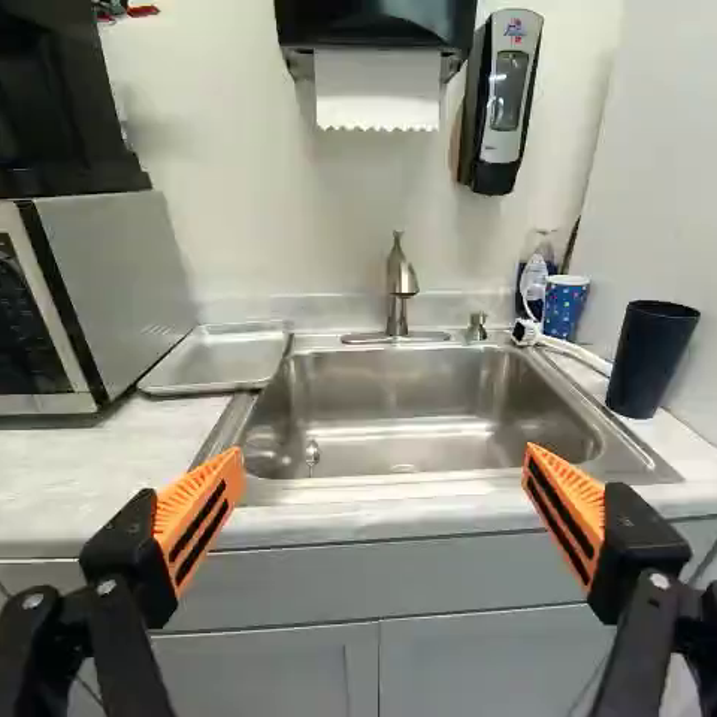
Swinging the camera right or left: which one points it more away from the patterned cup seen at [563, 308]?
left
If this photo were rotated a quarter turn clockwise, which part would the patterned cup seen at [563, 308] end up in, bottom or top?
bottom
Compared with panning left, does panning the camera right carry less or more chance of the dark cup seen at [652, 359] blocking the middle of the view?
more
